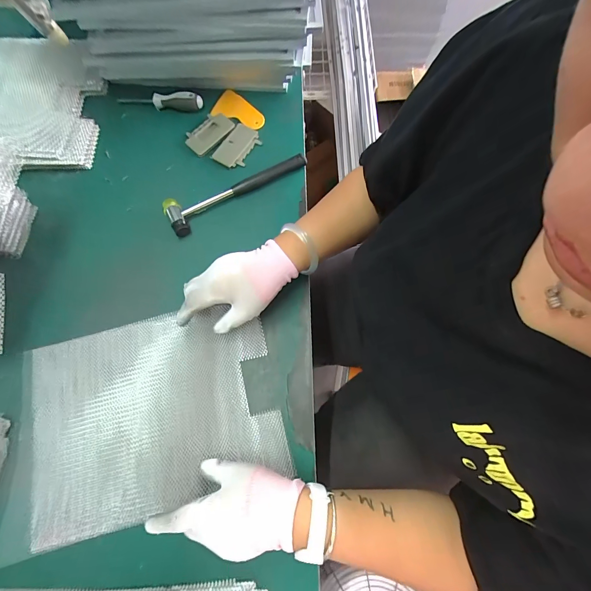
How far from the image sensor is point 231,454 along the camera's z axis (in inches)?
15.84

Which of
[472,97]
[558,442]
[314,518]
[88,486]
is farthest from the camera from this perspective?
[88,486]

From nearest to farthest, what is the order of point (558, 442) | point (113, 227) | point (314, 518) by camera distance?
point (558, 442), point (314, 518), point (113, 227)

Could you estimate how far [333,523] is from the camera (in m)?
0.309

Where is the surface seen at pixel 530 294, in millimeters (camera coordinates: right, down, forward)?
(163, -1, 216)

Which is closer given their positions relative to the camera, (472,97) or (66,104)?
(472,97)

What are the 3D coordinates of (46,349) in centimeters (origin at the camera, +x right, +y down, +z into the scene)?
(-35.7, 7.7, 44.5)

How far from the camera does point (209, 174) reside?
1.732 feet

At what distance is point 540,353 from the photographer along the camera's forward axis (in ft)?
0.671

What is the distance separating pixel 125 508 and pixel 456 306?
43.4 centimetres

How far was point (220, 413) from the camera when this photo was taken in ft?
1.390

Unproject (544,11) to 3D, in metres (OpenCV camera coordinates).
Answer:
(0.149, -0.170, 0.186)

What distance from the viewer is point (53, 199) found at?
517 millimetres

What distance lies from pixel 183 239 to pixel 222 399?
26.4 cm

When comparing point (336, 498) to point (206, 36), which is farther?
point (206, 36)

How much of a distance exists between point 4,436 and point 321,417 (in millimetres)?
495

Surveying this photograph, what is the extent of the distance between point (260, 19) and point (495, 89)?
0.394 metres

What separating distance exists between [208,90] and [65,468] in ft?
2.159

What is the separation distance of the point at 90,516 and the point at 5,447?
0.155m

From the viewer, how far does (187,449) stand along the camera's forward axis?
0.406 meters

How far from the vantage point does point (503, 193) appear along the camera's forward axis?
219 mm

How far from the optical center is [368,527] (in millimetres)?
313
